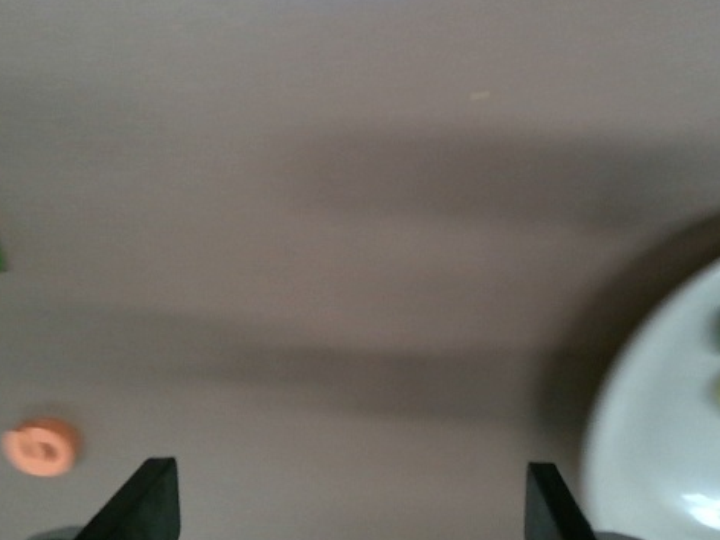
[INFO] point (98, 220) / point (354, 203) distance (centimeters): 9.8
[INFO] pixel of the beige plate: (636, 456)
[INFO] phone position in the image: Phone not found.
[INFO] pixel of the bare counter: (363, 75)
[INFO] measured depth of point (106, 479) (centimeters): 27.5
